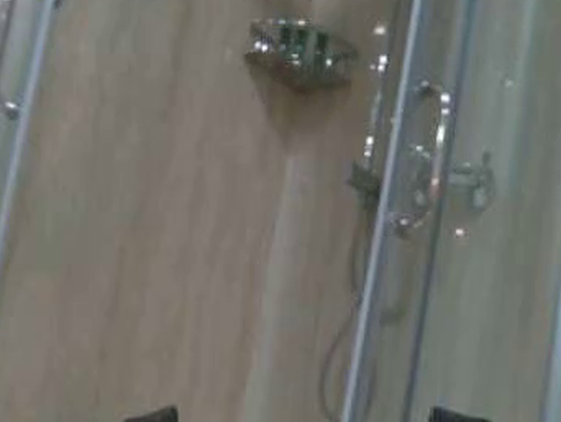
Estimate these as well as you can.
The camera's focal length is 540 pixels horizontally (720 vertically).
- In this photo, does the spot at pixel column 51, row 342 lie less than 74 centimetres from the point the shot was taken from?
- Nope.
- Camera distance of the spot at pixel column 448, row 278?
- 109 centimetres.
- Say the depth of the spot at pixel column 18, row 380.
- 116 centimetres.
